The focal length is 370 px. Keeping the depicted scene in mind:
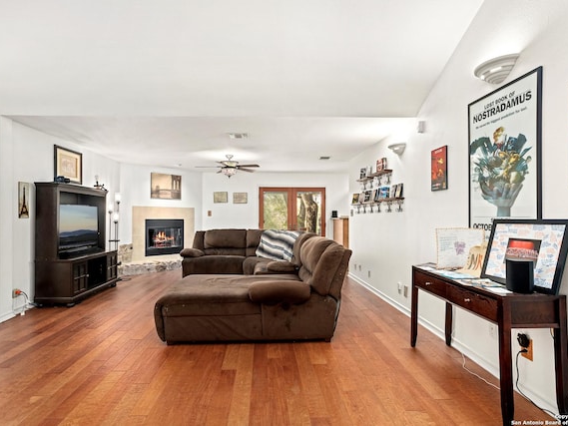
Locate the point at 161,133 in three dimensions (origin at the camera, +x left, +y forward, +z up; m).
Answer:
(1.65, 4.96, 1.07)

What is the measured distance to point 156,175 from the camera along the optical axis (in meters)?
8.26

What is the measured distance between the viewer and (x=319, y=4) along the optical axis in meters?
2.93

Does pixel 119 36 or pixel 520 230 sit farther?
pixel 119 36

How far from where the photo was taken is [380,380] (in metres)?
2.57

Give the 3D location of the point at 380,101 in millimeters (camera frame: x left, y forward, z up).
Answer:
(-1028, 3980, 1189)

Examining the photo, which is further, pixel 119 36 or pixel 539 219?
pixel 119 36

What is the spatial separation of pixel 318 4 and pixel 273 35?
1.55 feet

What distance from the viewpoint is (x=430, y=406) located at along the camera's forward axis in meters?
2.22

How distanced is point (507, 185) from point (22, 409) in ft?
11.1

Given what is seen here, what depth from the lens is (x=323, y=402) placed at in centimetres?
226

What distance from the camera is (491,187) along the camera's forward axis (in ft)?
8.98

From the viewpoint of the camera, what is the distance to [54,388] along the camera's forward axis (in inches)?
95.0

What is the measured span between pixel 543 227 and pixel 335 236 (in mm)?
6301

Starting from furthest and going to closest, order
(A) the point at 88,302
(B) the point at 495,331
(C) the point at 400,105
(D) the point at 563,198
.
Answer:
(A) the point at 88,302
(C) the point at 400,105
(B) the point at 495,331
(D) the point at 563,198

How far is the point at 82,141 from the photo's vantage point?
5.34 meters

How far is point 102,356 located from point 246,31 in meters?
2.94

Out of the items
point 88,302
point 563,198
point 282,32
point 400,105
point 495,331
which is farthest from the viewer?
point 88,302

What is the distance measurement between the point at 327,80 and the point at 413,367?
270 centimetres

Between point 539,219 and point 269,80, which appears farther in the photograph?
point 269,80

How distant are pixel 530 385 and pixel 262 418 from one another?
1678mm

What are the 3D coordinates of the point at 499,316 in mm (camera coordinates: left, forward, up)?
(-1149, 2006, -554)

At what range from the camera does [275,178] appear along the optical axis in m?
9.36
